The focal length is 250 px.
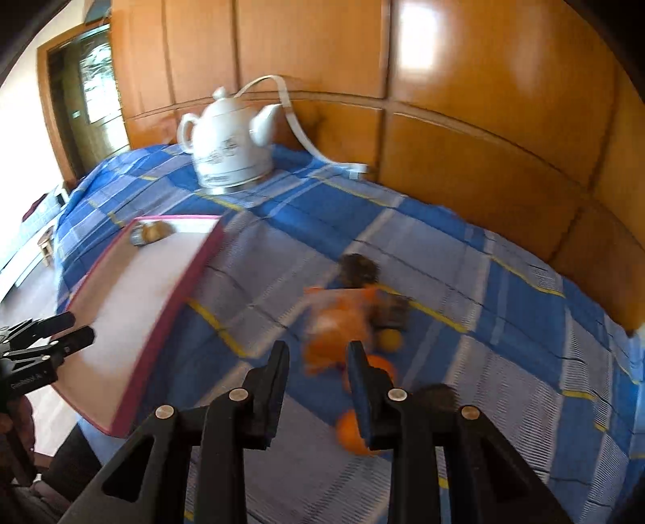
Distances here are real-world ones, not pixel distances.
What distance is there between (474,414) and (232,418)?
0.078 metres

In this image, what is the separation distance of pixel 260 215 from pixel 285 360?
11.39 inches

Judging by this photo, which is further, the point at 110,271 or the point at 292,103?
the point at 292,103

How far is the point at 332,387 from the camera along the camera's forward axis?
20.4 centimetres

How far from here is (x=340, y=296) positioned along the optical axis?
0.204m

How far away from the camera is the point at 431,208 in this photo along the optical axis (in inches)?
15.19

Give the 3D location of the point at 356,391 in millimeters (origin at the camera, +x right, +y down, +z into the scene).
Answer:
(15, 42, 87)

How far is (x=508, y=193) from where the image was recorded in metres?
0.308

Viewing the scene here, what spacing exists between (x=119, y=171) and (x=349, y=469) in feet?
3.340

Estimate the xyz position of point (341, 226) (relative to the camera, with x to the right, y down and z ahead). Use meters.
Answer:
(0.035, -0.077, 0.344)

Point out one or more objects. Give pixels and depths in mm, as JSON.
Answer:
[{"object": "orange bag", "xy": [335, 323], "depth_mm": 201}, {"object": "yellow fruit", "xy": [390, 339], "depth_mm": 219}]

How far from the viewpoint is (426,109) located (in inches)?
12.10

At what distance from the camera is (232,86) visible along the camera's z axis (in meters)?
0.465

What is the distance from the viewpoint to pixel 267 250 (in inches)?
12.24

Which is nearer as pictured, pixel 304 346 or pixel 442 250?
pixel 304 346

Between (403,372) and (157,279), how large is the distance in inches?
12.19

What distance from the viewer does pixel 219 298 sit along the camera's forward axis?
24.6 cm

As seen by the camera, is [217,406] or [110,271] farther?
[110,271]
